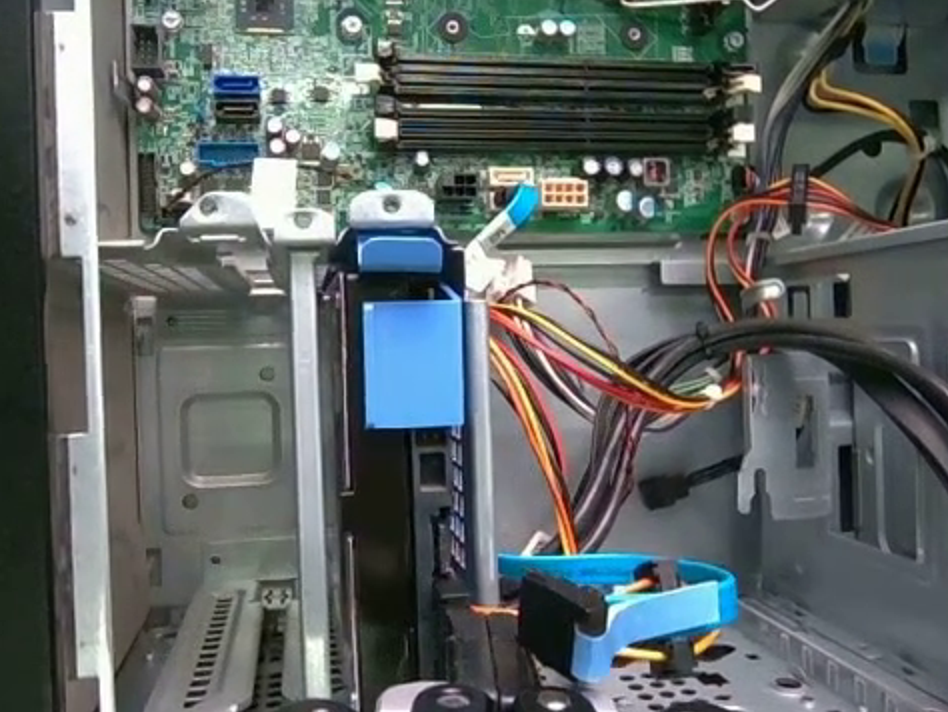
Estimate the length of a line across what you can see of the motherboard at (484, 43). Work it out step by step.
Physical size: about 24.5 cm
Opposite edges: (131, 43), (745, 43)
Size in the image = 745 - 131 = 614 px
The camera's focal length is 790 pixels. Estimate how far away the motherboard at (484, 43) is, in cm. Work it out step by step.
Depth = focal length * physical size / size in the image = 790 * 24.5 / 614 = 31.5 cm
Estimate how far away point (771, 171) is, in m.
0.324
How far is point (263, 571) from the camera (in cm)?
31.1
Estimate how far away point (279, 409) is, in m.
0.313
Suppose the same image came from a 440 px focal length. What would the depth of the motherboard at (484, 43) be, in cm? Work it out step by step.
Depth = focal length * physical size / size in the image = 440 * 24.5 / 614 = 17.6 cm
